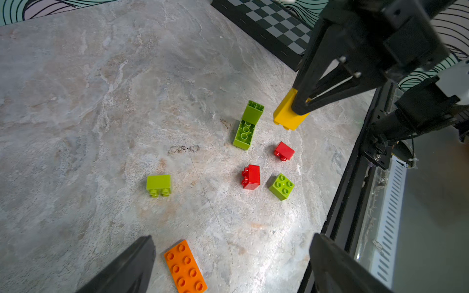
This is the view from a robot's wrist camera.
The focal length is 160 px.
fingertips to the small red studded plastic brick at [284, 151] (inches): 9.7
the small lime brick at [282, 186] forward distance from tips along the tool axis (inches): 6.6
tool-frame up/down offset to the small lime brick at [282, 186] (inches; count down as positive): 3.9
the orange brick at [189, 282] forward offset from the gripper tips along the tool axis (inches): 2.1
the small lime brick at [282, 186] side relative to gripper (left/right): right
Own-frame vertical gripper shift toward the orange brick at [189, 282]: down
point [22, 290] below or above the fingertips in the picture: below
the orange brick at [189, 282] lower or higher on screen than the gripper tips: lower
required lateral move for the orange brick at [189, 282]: left
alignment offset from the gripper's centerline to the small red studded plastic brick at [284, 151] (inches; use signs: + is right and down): (4.0, 2.3)
